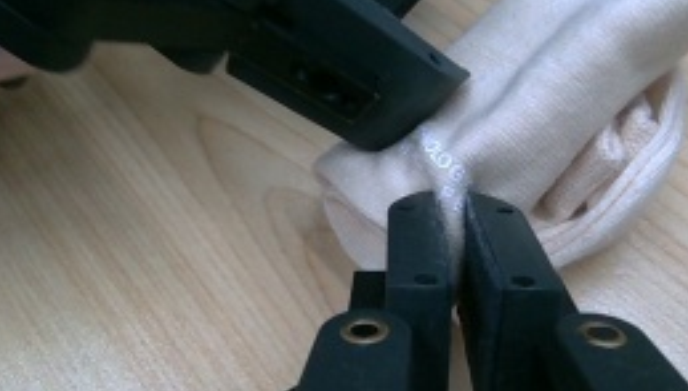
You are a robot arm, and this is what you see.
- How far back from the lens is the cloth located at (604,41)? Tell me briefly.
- The cloth located at (604,41) sits about 9cm away.
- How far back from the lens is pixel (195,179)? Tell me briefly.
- Pixel (195,179) sits about 14cm away.
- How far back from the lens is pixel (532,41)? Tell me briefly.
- Pixel (532,41) sits about 10cm away.
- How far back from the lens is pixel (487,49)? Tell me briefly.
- Pixel (487,49) sits about 10cm away.
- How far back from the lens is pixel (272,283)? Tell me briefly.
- Pixel (272,283) sits about 12cm away.
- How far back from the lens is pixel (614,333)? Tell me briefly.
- Pixel (614,333) sits about 6cm away.
